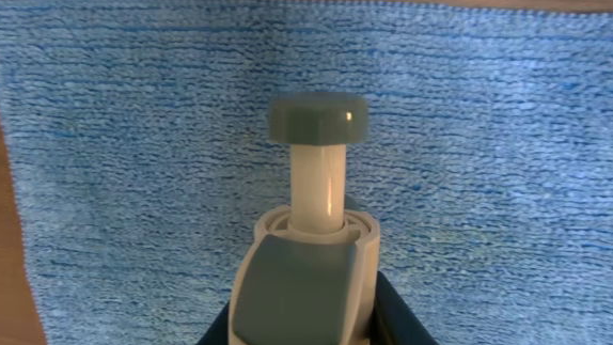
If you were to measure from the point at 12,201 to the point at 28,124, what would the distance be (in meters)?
0.042

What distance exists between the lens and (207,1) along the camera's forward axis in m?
0.126

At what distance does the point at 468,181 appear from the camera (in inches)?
5.43

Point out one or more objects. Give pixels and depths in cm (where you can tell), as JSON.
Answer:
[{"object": "pipette", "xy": [307, 282]}, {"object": "blue cloth", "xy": [504, 165], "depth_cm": 13.4}]

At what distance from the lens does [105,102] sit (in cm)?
14.2

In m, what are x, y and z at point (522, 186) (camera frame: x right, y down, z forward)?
(0.085, 0.005, 0.136)

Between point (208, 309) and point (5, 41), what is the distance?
146 mm

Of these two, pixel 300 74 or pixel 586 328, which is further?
pixel 586 328

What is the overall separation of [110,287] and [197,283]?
4.6 centimetres

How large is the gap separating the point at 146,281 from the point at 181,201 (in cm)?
4.9

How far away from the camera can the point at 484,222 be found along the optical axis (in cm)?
14.3

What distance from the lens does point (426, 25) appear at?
0.122 m

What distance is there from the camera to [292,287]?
7.3cm

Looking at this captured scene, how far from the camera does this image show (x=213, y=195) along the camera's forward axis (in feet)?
0.494

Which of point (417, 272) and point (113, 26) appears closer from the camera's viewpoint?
point (113, 26)

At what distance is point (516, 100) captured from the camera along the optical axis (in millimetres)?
126

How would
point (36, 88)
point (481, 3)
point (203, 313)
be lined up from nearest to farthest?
point (481, 3) < point (36, 88) < point (203, 313)

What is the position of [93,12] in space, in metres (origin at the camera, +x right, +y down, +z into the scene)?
(-0.082, -0.062, 0.131)
